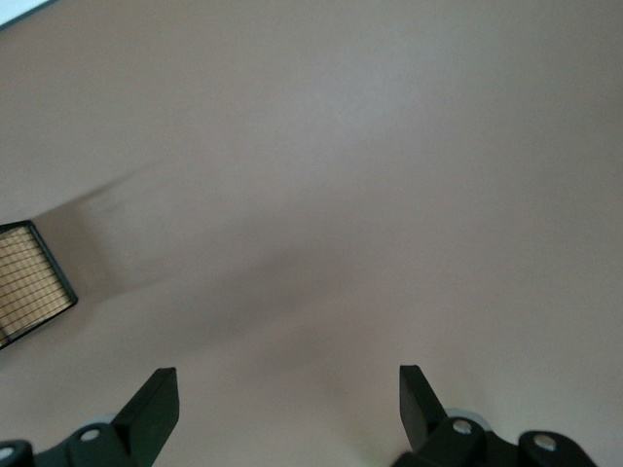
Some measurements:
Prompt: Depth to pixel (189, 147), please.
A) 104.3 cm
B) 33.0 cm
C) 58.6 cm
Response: C

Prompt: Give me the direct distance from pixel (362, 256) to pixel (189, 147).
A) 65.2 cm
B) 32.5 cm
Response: B

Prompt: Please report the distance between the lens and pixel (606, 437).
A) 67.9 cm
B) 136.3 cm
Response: A

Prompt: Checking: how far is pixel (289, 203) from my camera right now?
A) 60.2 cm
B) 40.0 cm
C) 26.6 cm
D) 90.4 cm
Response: A

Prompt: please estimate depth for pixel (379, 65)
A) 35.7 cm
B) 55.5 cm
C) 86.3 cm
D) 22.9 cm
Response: B

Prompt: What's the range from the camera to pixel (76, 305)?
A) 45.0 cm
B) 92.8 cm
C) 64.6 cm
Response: C

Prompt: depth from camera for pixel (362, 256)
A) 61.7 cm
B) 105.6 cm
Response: A

